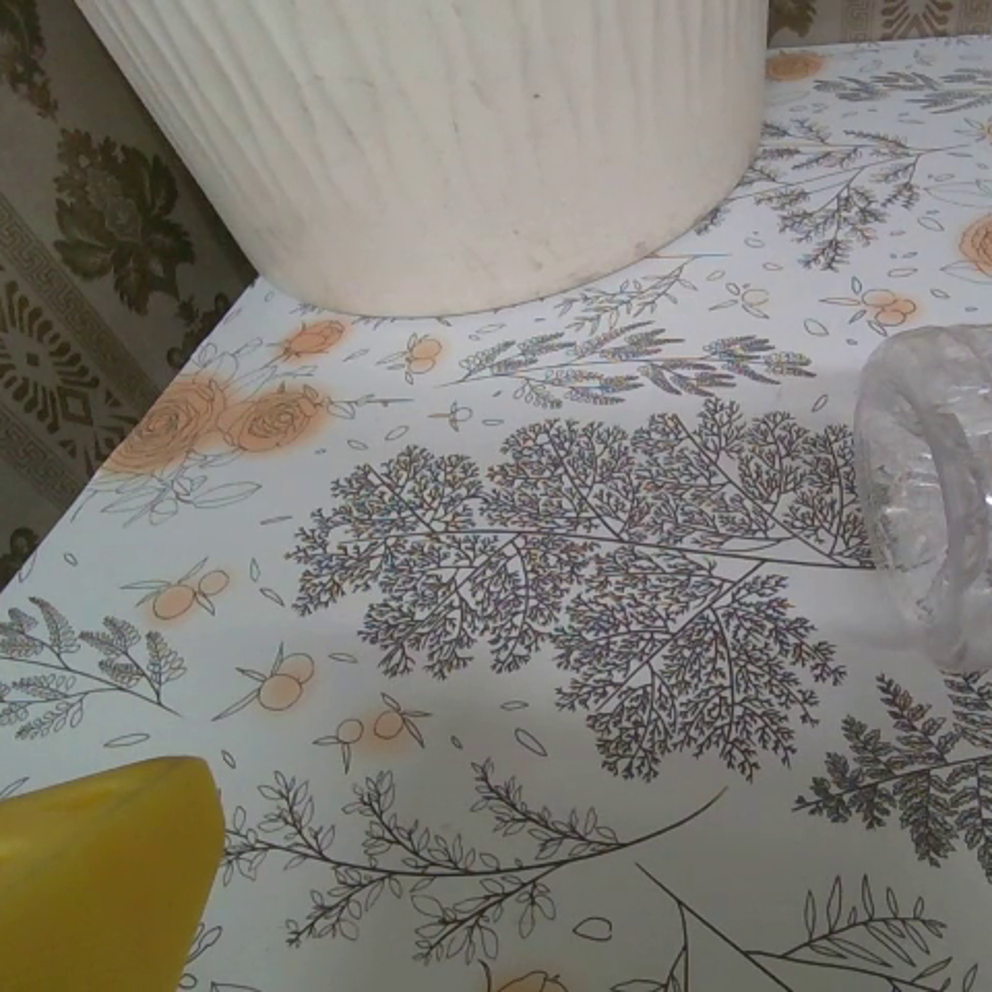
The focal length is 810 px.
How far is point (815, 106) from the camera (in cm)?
32.5
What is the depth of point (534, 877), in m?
0.152
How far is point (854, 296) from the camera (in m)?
0.245
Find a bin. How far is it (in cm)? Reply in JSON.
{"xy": [451, 145], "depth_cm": 22.3}
